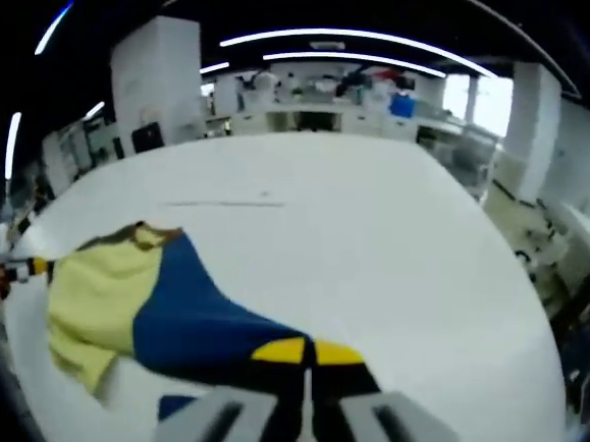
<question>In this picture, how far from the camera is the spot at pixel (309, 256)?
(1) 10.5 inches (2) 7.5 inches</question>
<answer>(1)</answer>
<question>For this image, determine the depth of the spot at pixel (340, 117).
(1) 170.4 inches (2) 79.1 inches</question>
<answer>(2)</answer>
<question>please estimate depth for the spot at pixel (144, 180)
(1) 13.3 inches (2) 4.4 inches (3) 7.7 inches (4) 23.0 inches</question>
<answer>(4)</answer>
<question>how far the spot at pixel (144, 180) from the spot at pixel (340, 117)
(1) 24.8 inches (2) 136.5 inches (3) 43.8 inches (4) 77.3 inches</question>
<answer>(4)</answer>
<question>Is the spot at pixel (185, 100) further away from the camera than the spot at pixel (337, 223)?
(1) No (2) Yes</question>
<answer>(2)</answer>
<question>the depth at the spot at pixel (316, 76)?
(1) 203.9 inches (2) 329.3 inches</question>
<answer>(1)</answer>
